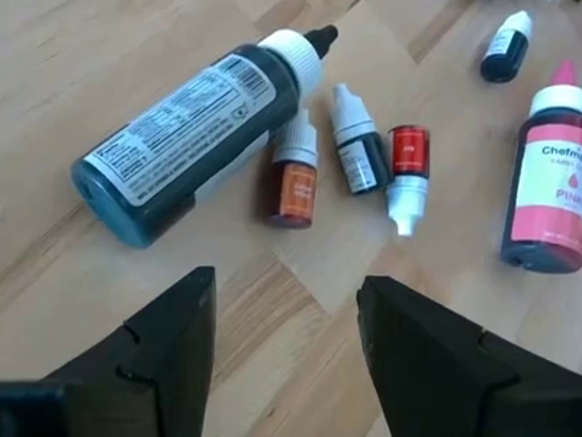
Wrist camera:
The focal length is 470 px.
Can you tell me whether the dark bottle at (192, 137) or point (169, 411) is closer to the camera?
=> Point (169, 411).
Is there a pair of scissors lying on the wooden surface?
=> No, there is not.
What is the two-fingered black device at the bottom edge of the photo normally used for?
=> It is normally used for grasping and holding objects.
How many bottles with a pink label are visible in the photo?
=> There is one bottle with a pink label.
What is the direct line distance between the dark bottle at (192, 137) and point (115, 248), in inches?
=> 2.1 inches.
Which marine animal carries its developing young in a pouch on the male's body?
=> The seahorse.
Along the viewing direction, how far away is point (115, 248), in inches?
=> 6.6 inches.
